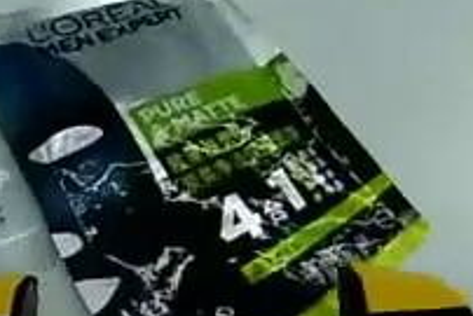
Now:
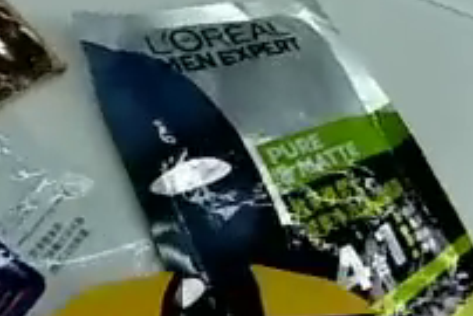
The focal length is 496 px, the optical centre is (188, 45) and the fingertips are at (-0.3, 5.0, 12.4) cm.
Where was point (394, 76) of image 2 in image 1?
[291, 25]
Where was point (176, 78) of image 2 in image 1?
[54, 60]
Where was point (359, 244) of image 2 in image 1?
[247, 192]
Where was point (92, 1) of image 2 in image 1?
out of view
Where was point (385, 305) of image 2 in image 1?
[281, 252]
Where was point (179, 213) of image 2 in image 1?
[60, 181]
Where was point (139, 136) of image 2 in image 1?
[22, 118]
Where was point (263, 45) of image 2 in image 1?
[143, 19]
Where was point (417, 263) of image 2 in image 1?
[321, 206]
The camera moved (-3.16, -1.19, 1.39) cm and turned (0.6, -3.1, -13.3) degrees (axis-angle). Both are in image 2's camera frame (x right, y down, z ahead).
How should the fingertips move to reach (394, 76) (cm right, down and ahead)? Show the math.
In image 1: (291, 25)
Lens distortion: too large to triangulate
Depth by eye ~ 21.7 cm
Right of the camera ~ 9.6 cm
Down from the camera ~ 1.4 cm
From the fingertips = (right, down, depth) - fingertips = (9.6, 1.4, 21.7) - (-0.3, 5.0, 12.4) = (9.9, -3.6, 9.3) cm
Between the fingers? no
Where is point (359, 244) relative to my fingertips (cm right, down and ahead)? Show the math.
In image 1: (247, 192)
Lens distortion: too large to triangulate
Depth by eye ~ 14.6 cm
Right of the camera ~ 5.6 cm
Down from the camera ~ 6.5 cm
From the fingertips = (right, down, depth) - fingertips = (5.6, 6.5, 14.6) - (-0.3, 5.0, 12.4) = (5.9, 1.5, 2.2) cm
Between the fingers? no
